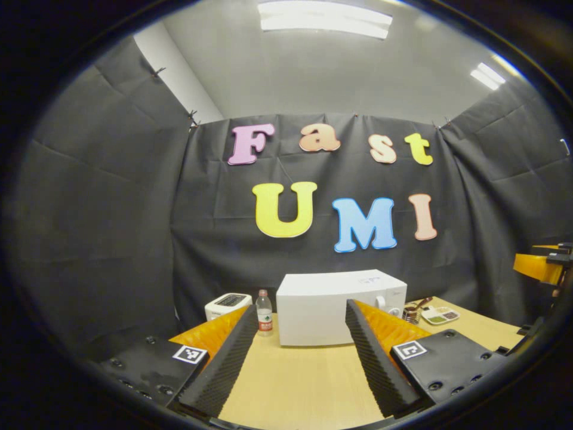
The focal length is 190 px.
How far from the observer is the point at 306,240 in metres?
0.976

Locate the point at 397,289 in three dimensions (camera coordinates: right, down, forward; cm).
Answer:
(36.3, 27.8, 50.6)

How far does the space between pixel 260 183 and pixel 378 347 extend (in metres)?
1.066

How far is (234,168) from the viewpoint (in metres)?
1.119

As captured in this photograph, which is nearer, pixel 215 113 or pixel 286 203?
pixel 286 203

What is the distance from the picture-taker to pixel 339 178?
1060 mm

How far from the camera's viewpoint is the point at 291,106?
7.699ft

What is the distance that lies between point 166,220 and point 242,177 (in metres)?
0.533

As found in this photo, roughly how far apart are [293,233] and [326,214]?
21.4 centimetres

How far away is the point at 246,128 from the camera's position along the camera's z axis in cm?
121.3

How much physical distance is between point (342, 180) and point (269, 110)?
2.165 metres

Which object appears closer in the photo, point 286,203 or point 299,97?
point 286,203

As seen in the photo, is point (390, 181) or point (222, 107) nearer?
point (390, 181)

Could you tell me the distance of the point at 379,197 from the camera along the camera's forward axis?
1015 millimetres

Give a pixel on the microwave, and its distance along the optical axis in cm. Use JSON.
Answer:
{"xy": [334, 308], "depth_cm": 52.4}

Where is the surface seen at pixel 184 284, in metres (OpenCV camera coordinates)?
(-0.596, 0.447, 0.919)

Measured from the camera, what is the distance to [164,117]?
0.878 meters

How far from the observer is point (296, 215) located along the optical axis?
3.309 feet
